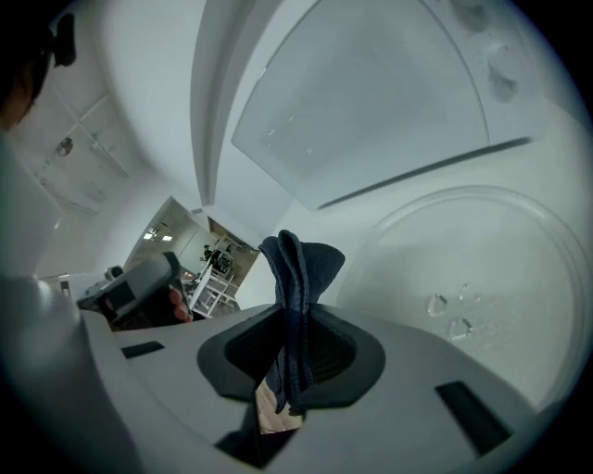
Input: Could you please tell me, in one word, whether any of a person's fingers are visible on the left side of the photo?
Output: Yes
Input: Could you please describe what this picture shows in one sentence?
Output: A gripper holds a folded dark blue cloth inside a white compartment that looks like a microwave, with a round clear glass plate on the right and a room visible through the opening on the left.
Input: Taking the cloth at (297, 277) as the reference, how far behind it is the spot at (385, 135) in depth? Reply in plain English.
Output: How much farther the spot at (385, 135) is than the cloth at (297, 277) from the camera: 4.7 centimeters.
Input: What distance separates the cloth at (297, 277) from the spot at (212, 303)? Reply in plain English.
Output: The actual distance between the cloth at (297, 277) and the spot at (212, 303) is close to 213.6 centimeters.
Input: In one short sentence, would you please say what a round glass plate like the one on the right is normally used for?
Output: It is normally used to hold food while it is heated in a microwave.
